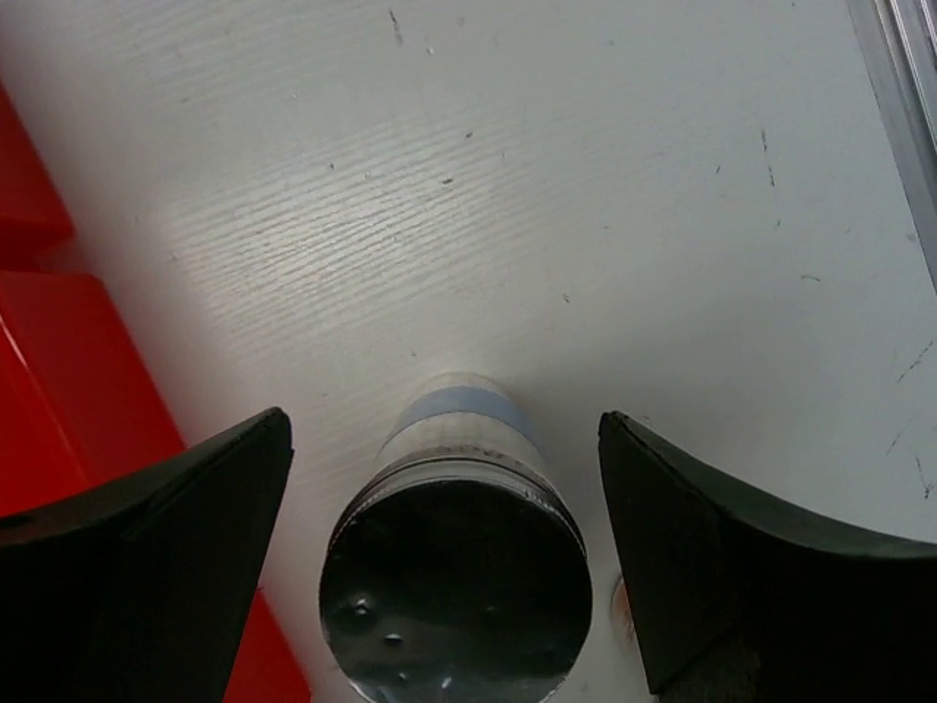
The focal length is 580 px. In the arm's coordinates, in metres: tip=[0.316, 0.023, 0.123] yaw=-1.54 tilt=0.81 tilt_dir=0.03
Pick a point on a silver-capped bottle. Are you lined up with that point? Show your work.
Silver-capped bottle: pixel (454, 586)
Spot straight below the gripper: (444, 423)
Offset right in the picture ≈ 0.004 m
Offset up in the picture ≈ -0.026 m
Picture right, in the arm's axes = (cos(yaw), sin(yaw)) = (cos(-1.54), sin(-1.54)) = (0.031, -1.000)
Picture up, in the arm's axes = (-sin(yaw), cos(yaw)) = (1.000, 0.031)
Move = offset right × picture right + offset up × picture up = 0.004 × (0.031, -1.000) + (-0.026) × (1.000, 0.031) = (-0.026, -0.005) m
Target = tip + move = (0.316, 0.023) + (-0.026, -0.005) = (0.290, 0.018) m
Distance to move = √((-0.026)² + (-0.005)²) = 0.026 m
Lined up (within 0.02 m)? 0.026 ≥ 0.02, so no
